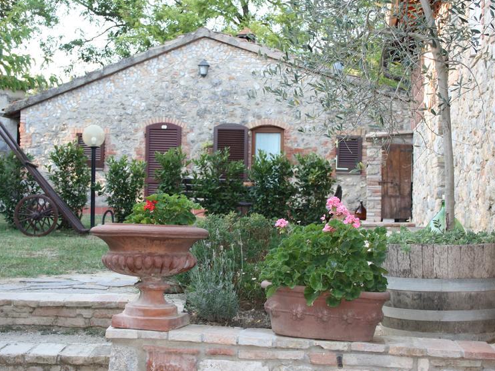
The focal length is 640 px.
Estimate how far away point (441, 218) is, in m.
3.818
